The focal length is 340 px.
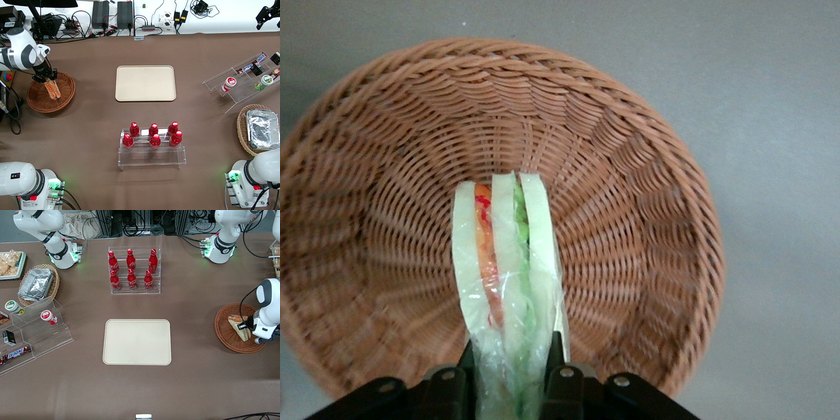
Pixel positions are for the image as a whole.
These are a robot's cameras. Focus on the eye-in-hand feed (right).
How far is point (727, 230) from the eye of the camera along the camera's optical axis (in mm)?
257

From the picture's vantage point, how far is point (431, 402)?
0.309 ft

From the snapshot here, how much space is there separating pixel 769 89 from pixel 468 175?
215 mm

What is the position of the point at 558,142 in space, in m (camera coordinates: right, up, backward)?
(-0.002, 0.049, -0.230)

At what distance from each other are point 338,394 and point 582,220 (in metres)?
0.210

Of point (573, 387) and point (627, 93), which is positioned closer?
point (573, 387)

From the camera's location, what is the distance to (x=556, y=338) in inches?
5.69

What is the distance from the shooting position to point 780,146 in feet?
0.787

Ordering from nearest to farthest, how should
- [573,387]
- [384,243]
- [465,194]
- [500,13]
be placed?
[573,387], [465,194], [500,13], [384,243]

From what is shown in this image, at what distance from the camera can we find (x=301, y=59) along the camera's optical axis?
0.231 metres

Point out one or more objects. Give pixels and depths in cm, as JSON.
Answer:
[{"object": "sandwich", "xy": [506, 280], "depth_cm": 14.5}, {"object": "basket", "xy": [647, 176], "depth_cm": 21.5}]

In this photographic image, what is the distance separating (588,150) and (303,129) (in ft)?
0.563

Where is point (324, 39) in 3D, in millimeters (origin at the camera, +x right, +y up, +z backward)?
(-160, 118, -227)

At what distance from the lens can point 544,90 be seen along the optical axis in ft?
0.646

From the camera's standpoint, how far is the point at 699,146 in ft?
0.790

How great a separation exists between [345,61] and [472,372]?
0.226 meters

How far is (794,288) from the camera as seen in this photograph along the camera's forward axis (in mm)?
268

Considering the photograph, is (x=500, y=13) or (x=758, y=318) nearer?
(x=500, y=13)
